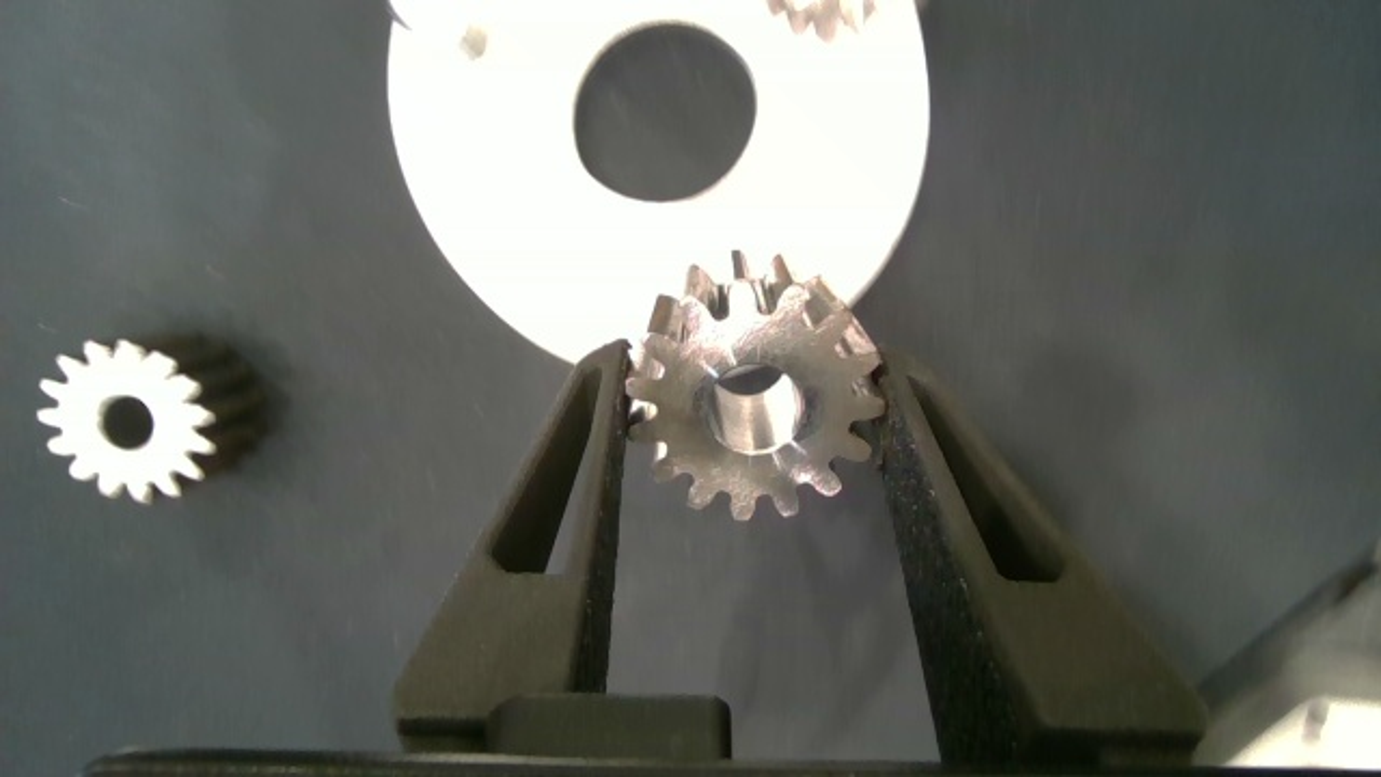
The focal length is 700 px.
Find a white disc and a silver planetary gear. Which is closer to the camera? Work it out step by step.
White disc: at (497, 195), depth ≈ 18.4 cm
Silver planetary gear: at (754, 411), depth ≈ 12.0 cm
Compare the depths: 12.0 < 18.4
Answer: silver planetary gear
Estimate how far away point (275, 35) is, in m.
0.180
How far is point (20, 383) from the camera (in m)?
0.197
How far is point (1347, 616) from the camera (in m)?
0.221
